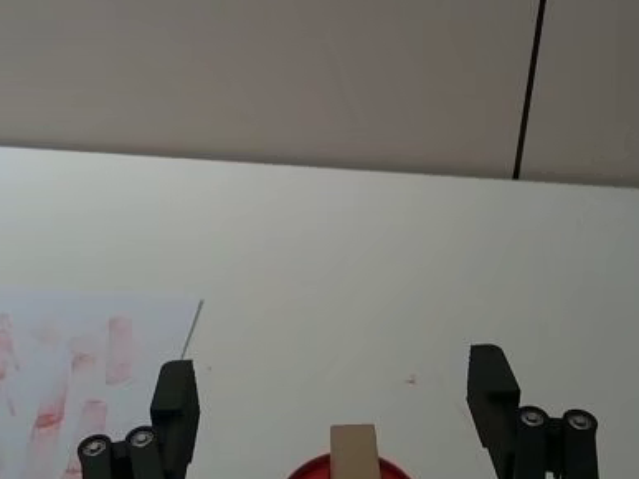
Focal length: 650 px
**depth from camera for the spot at pixel (440, 400)
Reply in plain English.**
About 328 mm from the camera.

**Determine the distance from the spot at pixel (390, 266) to the spot at pixel (208, 303). Reply in plain English.**
Around 112 mm.

**Give me the range from the camera to the spot at pixel (208, 303). Reply in plain English.**
Depth: 384 mm.

